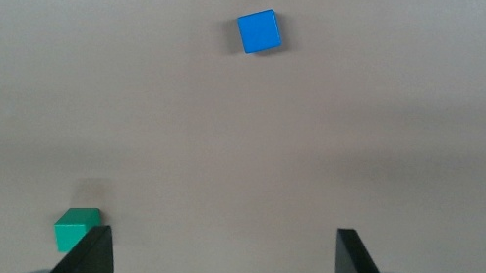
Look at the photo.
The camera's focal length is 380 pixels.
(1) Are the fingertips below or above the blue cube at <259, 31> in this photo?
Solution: below
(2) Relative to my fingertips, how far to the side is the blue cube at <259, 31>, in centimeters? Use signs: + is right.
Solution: +2
